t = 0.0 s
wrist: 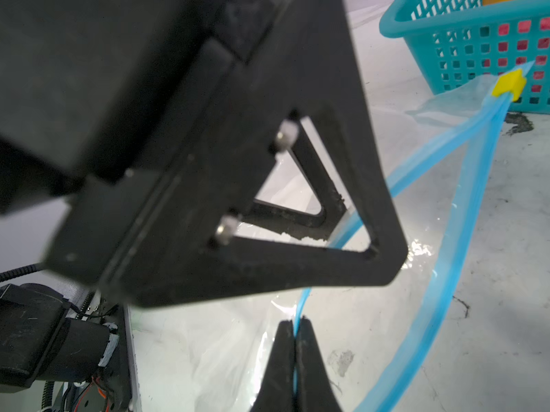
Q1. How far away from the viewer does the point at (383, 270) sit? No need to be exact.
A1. 7 cm

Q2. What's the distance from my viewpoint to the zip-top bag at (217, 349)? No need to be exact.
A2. 25 cm

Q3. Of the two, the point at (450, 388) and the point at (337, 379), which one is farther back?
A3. The point at (337, 379)

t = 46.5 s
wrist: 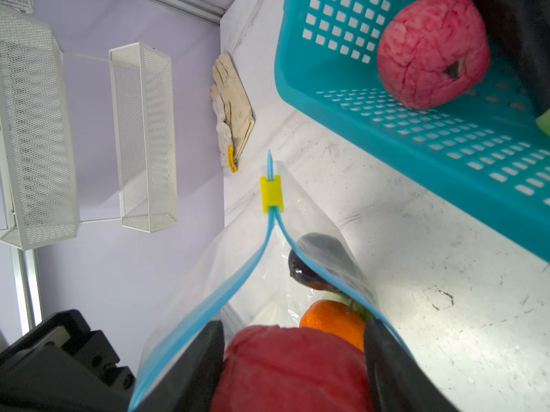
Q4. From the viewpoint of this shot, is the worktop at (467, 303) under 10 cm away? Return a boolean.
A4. False

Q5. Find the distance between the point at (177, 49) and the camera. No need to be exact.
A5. 59 cm

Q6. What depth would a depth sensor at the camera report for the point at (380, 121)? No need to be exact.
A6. 15 cm

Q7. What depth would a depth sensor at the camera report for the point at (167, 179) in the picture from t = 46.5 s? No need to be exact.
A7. 50 cm

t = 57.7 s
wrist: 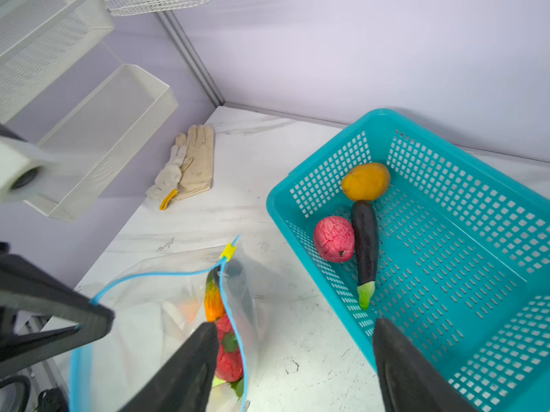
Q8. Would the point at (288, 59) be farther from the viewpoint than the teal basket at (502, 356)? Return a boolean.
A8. True

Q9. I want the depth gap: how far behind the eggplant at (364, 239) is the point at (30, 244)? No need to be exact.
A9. 20 cm

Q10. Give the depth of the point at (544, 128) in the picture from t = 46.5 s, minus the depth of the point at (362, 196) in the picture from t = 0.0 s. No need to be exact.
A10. 6 cm

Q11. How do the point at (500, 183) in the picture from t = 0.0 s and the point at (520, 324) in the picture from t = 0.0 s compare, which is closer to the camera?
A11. The point at (520, 324) in the picture from t = 0.0 s

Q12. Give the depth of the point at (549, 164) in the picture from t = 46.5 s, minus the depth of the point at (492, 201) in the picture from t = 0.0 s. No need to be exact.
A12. -5 cm

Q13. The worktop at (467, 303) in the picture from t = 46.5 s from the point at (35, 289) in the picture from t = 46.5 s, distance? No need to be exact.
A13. 72 cm

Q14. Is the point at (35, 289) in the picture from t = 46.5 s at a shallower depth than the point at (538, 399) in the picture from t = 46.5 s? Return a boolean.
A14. False

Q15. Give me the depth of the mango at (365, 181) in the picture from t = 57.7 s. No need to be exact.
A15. 38 cm

